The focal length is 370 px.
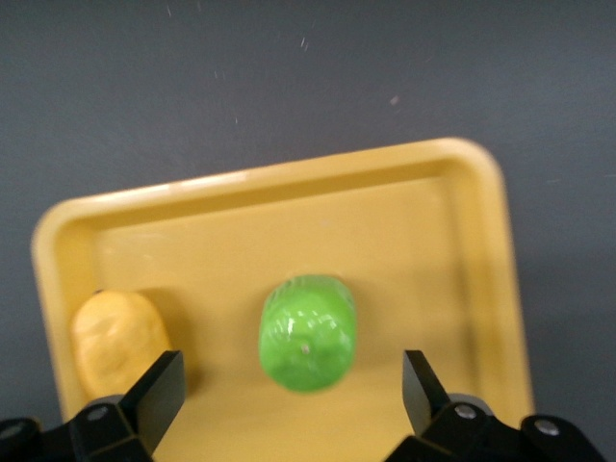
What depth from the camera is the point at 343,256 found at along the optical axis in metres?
0.29

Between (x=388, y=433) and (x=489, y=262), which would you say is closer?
(x=489, y=262)

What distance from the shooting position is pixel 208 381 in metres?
0.30

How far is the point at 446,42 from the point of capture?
28.7cm

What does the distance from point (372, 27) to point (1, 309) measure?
378mm

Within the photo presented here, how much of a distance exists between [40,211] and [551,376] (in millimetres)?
434

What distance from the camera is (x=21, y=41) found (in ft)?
0.96

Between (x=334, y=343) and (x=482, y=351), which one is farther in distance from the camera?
(x=482, y=351)

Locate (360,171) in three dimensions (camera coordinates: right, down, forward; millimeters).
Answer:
(37, -45, 275)

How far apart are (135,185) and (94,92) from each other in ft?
0.26

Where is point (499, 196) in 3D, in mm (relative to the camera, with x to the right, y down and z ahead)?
(134, -25, 264)

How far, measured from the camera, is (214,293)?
29.8cm

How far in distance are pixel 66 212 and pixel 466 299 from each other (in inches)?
12.26

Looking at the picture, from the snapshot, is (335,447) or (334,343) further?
(335,447)

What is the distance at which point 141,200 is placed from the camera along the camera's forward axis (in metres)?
0.28

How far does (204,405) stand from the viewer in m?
0.30

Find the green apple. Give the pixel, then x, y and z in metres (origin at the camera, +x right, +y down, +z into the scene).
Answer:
[308,332], at (-0.001, 0.057, 0.211)

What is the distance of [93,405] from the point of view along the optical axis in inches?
4.25
